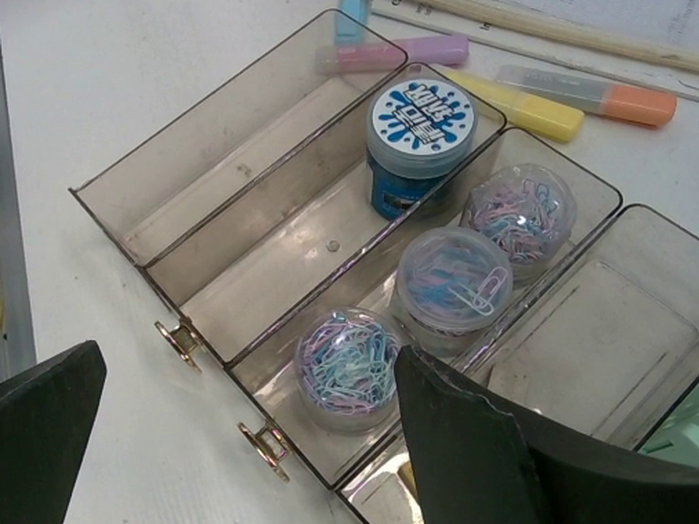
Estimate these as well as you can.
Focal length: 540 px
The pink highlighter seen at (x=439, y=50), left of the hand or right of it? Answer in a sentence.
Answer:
With the gripper as reference, the pink highlighter seen at (x=439, y=50) sits to the right.
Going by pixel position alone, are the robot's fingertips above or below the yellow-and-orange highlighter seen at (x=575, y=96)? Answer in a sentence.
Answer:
The robot's fingertips appear below the yellow-and-orange highlighter seen at (x=575, y=96) in the picture.
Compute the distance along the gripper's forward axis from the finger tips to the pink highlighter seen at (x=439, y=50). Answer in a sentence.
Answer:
The approach depth from the fingertips to the pink highlighter seen at (x=439, y=50) is about 32.4cm.
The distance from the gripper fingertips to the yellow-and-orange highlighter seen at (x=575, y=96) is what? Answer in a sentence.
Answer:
The yellow-and-orange highlighter seen at (x=575, y=96) is located 35.5cm from the end effector's fingertips.
